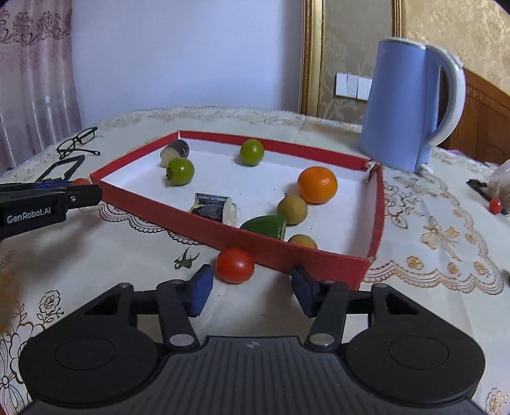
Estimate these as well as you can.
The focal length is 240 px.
Which one is closer to the lens, the small red tomato at (234, 264) or the blue kettle at (401, 132), in this image? Answer: small red tomato
I'm curious how wide the small red tomato at (234, 264) is. Give it in cm. Answer: 2.7
